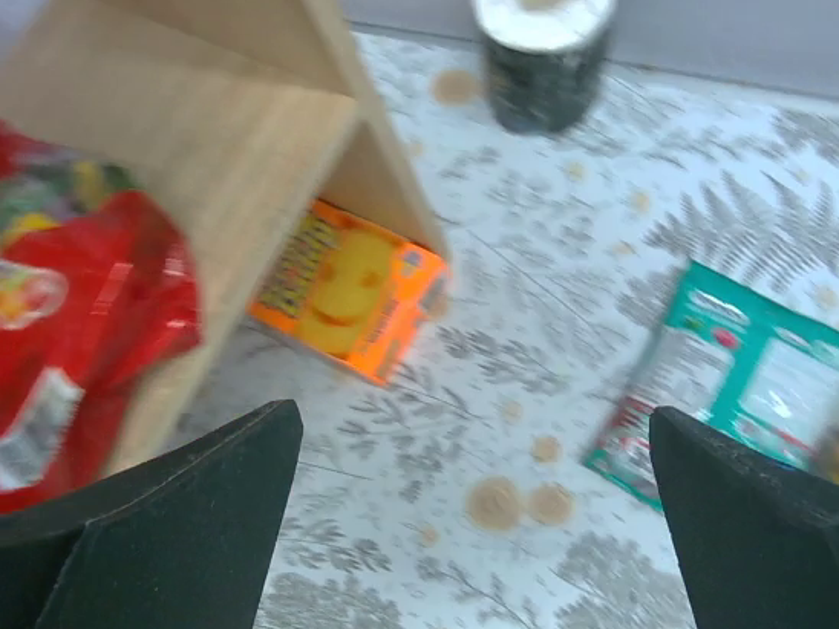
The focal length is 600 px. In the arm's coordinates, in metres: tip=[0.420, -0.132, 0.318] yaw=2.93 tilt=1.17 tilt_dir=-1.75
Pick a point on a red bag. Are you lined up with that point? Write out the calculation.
Red bag: at (100, 286)
Going straight down, the gripper lands at: (512, 489)
Gap right in the picture ≈ -0.137 m
Gap up in the picture ≈ 0.055 m
Picture right, in the arm's axes = (cos(yaw), sin(yaw)) = (cos(2.93), sin(2.93)) = (-0.978, 0.210)
Picture up, in the arm's axes = (-sin(yaw), cos(yaw)) = (-0.210, -0.978)
Move = gap right · picture right + gap up · picture up = -0.137 · (-0.978, 0.210) + 0.055 · (-0.210, -0.978) = (0.122, -0.083) m
New position = tip + move = (0.420, -0.132) + (0.122, -0.083) = (0.542, -0.215) m
Distance to move = √(0.122² + (-0.083)²) = 0.148 m
Lined up (within 0.02 m)? 0.148 ≥ 0.02, so no
